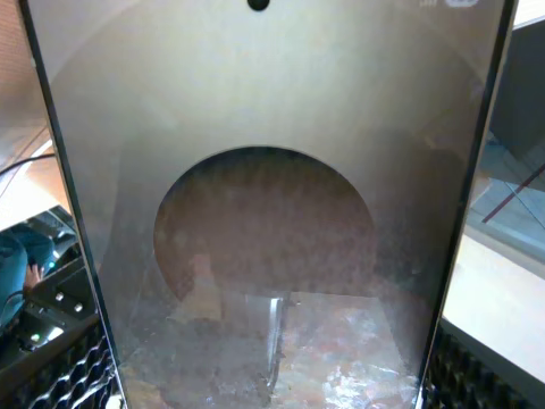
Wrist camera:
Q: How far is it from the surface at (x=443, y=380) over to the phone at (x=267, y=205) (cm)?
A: ~6.0 cm
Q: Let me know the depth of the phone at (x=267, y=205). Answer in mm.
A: Roughly 77 mm.
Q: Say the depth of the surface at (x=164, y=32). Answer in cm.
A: Its depth is about 6.4 cm.
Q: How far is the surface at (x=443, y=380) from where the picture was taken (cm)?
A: I'd estimate 8.7 cm.
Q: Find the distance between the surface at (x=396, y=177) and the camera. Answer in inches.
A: I'd say 2.9 in.
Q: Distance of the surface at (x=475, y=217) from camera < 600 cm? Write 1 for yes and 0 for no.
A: 1
